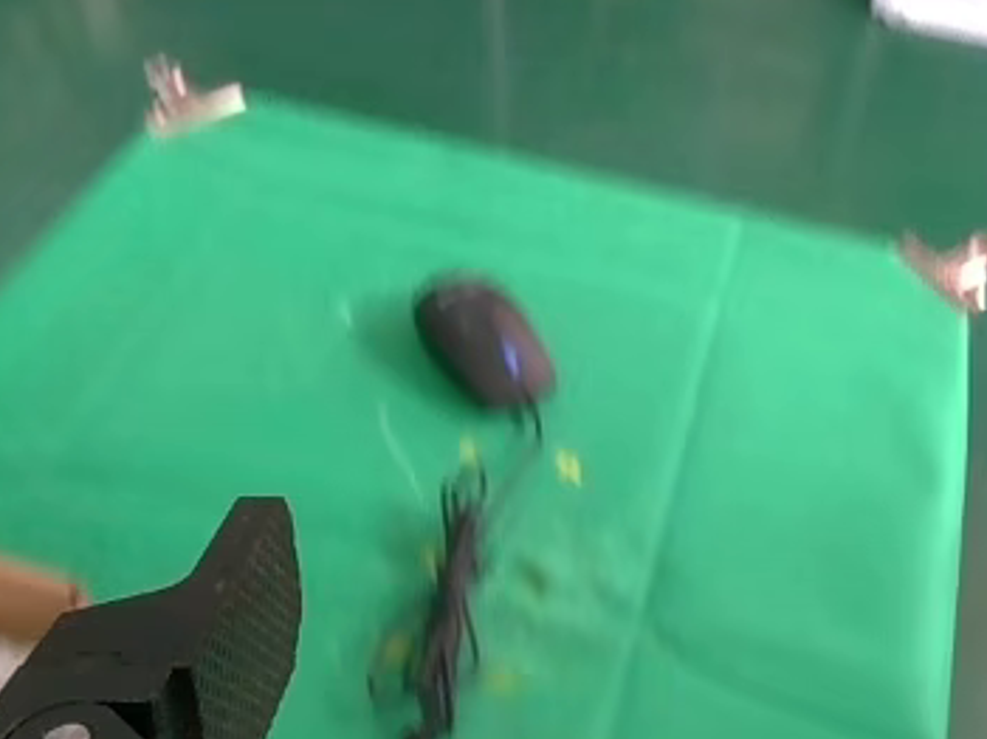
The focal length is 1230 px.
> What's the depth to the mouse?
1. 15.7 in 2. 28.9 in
2.
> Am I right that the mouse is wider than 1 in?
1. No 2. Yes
2.
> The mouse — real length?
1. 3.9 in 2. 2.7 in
1.
